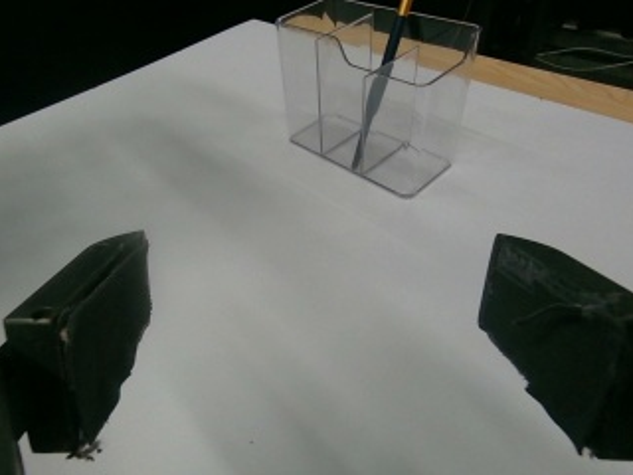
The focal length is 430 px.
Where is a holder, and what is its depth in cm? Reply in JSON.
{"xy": [339, 82], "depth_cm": 29.1}
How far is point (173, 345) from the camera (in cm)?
24.4
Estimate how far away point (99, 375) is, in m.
0.07
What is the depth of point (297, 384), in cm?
21.8
